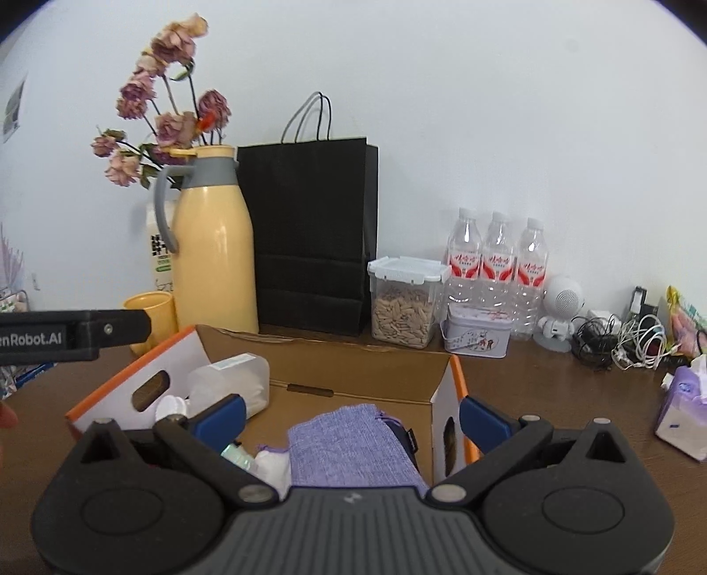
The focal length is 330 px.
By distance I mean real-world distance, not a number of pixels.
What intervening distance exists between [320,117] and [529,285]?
499mm

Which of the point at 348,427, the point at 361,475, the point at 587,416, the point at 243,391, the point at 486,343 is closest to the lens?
the point at 361,475

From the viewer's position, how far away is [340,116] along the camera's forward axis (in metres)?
0.549

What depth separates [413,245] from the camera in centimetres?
60.5

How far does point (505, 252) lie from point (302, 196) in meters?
0.363

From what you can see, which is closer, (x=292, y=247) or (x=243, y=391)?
(x=243, y=391)

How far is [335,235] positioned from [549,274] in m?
0.411

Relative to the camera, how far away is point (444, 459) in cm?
26.1

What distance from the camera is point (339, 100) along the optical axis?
0.536 metres

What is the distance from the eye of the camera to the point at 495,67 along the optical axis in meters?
0.440

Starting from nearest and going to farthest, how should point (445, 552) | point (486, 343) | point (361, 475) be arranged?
point (445, 552) < point (361, 475) < point (486, 343)

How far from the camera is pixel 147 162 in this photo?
0.520m

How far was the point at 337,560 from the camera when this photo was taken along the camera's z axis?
0.130ft

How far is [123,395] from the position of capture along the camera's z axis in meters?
0.262

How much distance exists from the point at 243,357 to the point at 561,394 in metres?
0.424

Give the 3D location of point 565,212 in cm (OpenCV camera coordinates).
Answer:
(39.9, -20.0, 50.6)

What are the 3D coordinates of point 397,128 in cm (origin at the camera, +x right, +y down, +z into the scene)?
(8.1, -35.4, 53.4)

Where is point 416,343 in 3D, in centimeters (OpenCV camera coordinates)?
(9.8, 3.9, 52.0)

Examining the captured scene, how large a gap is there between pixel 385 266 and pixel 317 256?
0.114m

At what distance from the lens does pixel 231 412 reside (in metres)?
0.116

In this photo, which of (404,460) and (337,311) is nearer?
(404,460)

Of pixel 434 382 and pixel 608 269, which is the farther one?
pixel 608 269

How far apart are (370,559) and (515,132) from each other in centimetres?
65.1
